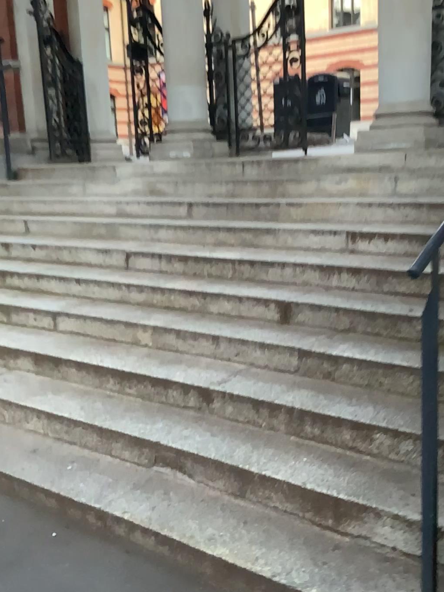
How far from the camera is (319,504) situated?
2.51 m

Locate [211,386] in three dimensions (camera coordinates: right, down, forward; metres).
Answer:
(-0.05, 0.41, 3.22)

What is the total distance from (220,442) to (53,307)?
75.3 inches

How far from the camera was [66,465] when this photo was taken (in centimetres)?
306

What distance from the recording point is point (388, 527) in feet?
7.63

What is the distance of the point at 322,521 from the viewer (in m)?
2.44

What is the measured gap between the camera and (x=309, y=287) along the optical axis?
3697 mm

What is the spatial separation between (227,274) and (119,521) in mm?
1798

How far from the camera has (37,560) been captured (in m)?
2.50

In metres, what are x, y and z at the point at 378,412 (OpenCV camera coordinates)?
(0.62, 0.46, 2.75)

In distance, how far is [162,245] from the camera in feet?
15.3

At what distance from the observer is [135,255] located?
4.71 meters

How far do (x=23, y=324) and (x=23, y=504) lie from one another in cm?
168

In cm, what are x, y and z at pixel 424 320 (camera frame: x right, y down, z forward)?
(69, 8, 237)

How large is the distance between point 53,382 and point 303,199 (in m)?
2.09

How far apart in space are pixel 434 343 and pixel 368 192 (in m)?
2.31

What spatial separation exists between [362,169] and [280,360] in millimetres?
2158

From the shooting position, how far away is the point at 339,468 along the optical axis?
2.58 metres
